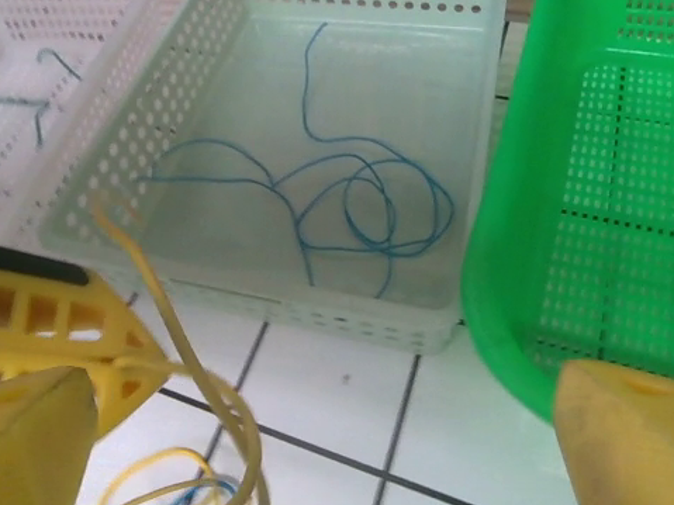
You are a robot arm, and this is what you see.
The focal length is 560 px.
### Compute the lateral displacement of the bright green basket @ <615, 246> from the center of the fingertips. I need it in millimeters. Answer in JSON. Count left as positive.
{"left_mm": -196}

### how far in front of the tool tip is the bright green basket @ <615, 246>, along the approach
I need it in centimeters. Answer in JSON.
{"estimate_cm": 23.9}

